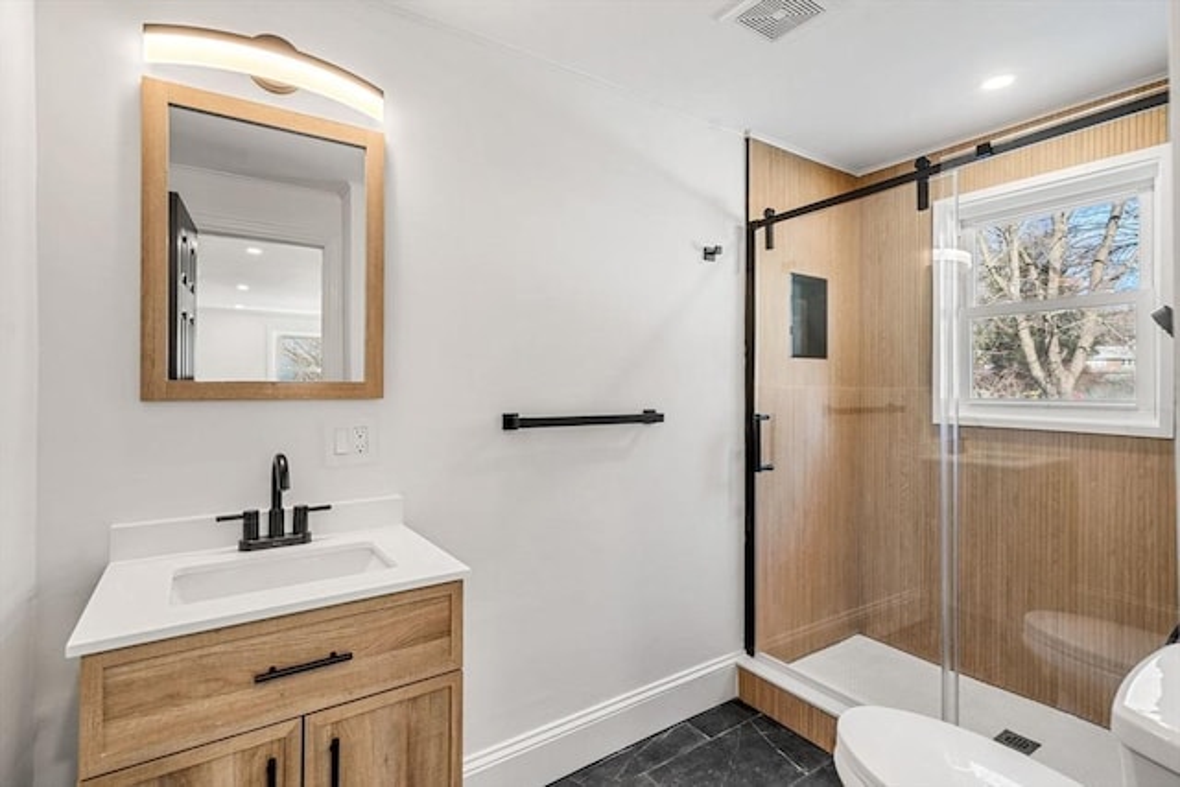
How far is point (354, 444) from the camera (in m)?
1.670
